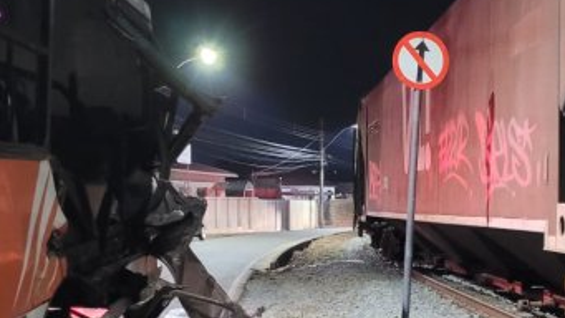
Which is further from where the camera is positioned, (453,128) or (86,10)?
(453,128)

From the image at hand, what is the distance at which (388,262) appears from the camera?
60.3 feet

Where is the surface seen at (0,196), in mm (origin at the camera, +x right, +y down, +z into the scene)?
(-1036, 141, 3029)

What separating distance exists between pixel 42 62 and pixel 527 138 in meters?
5.25

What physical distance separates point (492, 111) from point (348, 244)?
749 inches

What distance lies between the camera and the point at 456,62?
10773 mm

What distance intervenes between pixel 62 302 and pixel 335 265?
46.2ft

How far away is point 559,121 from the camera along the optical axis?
22.4ft

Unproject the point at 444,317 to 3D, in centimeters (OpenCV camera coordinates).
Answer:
(207, 202, 984)

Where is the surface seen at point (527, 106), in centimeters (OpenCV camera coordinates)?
(244, -52, 766)

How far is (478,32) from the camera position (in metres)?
9.68

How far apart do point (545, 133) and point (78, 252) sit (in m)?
4.54

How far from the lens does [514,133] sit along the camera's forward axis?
26.3ft

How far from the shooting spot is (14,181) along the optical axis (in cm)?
319

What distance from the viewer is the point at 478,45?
9.66m

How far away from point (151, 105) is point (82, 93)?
4.06ft

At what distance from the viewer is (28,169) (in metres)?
3.39

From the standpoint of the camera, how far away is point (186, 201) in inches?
251

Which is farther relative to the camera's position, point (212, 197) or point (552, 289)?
point (212, 197)

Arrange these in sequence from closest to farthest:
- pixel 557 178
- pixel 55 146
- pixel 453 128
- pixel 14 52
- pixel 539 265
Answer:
1. pixel 14 52
2. pixel 55 146
3. pixel 557 178
4. pixel 539 265
5. pixel 453 128

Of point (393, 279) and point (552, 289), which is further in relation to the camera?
point (393, 279)

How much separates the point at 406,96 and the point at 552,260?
592 cm

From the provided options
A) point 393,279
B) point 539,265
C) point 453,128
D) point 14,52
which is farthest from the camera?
point 393,279
